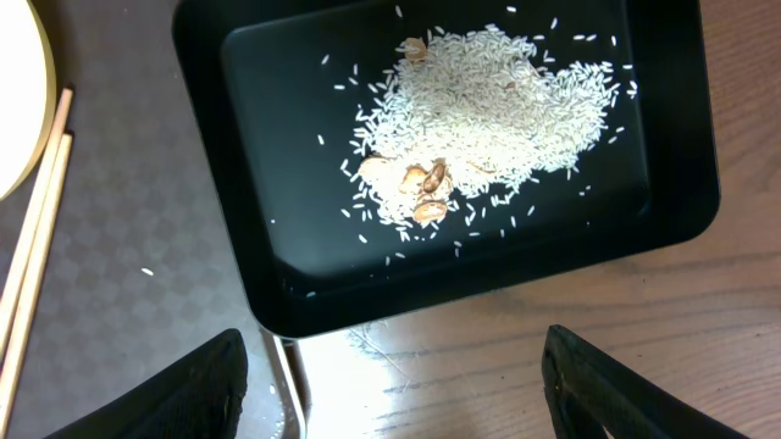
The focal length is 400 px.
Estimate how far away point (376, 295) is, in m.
0.24
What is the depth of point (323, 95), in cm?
23.7
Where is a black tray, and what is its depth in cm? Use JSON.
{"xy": [253, 44], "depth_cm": 23.0}
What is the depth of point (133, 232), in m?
0.24
